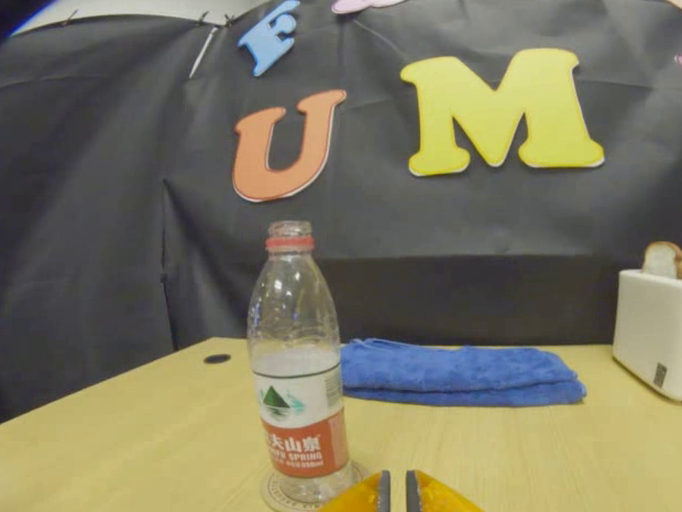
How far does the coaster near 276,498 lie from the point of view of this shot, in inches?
8.1 in.
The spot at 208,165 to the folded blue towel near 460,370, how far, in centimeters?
84.5 cm.
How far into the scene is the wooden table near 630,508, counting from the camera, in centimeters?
11.6 cm.
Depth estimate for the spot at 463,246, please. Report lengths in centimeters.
56.7 cm.
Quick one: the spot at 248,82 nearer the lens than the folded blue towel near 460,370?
No.
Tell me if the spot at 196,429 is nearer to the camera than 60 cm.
Yes.
